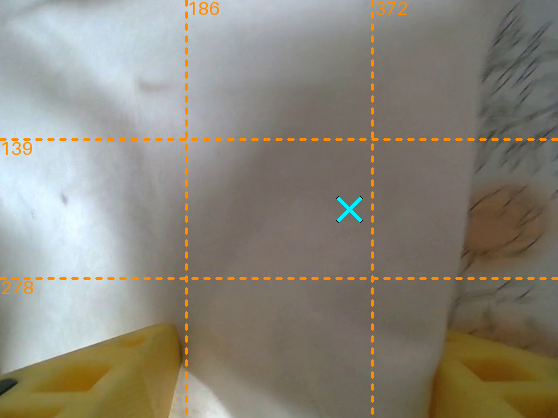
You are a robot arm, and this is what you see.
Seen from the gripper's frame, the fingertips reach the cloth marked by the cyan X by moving 0.018 m to the right, 0.030 m up and 0.018 m forward.
